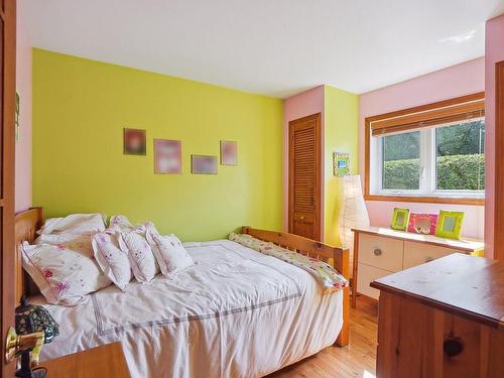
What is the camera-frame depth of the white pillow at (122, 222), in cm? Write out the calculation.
Edge pixels: (108, 222), (132, 223)
Real size across the line of sight ≈ 18.9 cm
Size in the image = √((132 − 108)² + (223 − 222)²) = 24 px
Focal length ≈ 270 px
Depth = focal length × real size ÷ size in the image = 270 × 18.9 ÷ 24 = 212.6 cm
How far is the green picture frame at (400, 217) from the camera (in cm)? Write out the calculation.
Edge pixels: (402, 207), (398, 230)
Real size across the line of sight ≈ 21.7 cm
Size in the image = √((402 − 398)² + (230 − 207)²) = 23 px
Depth = focal length × real size ÷ size in the image = 270 × 21.7 ÷ 23 = 254.7 cm
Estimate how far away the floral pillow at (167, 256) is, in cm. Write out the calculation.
Edge pixels: (148, 231), (171, 276)
Real size across the line of sight ≈ 34.8 cm
Size in the image = √((171 − 148)² + (276 − 231)²) = 51 px
Depth = focal length × real size ÷ size in the image = 270 × 34.8 ÷ 51 = 184.2 cm
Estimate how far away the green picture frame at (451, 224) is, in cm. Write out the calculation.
Edge pixels: (451, 210), (447, 238)
Real size across the line of sight ≈ 22.5 cm
Size in the image = √((451 − 447)² + (238 − 210)²) = 28 px
Depth = focal length × real size ÷ size in the image = 270 × 22.5 ÷ 28 = 217.0 cm
